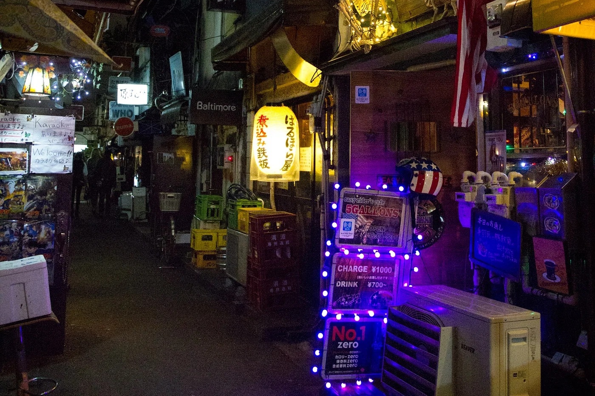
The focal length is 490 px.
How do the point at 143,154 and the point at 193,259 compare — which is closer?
the point at 193,259

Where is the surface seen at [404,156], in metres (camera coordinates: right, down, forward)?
(1.30, -0.50, 6.01)

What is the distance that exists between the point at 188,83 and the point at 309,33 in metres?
11.6

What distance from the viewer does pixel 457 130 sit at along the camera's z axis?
19.8 ft

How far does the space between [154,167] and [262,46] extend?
761 cm

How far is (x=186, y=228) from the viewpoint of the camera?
16719 mm

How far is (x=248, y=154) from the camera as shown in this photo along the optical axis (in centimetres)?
1275

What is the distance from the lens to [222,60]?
1021 centimetres

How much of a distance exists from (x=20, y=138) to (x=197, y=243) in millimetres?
5991

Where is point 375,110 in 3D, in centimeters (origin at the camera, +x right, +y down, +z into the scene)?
(94, -105, 592)

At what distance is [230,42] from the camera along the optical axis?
9336mm

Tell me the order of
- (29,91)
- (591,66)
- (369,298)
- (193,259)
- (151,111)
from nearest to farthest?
1. (591,66)
2. (369,298)
3. (29,91)
4. (193,259)
5. (151,111)

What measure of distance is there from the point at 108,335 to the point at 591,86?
673 cm

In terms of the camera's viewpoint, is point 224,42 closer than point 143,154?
Yes

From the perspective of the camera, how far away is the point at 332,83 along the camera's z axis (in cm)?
668

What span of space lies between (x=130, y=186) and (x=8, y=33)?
23.9 m

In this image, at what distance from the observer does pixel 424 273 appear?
5.98 m

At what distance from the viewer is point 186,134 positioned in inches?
754

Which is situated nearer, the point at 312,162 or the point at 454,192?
the point at 454,192

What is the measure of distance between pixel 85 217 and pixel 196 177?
23.7ft

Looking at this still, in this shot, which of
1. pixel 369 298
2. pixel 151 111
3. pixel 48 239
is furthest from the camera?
pixel 151 111

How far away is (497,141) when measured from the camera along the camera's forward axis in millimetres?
5449

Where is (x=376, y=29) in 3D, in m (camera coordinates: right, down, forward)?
(1.14, -2.41, 7.07)
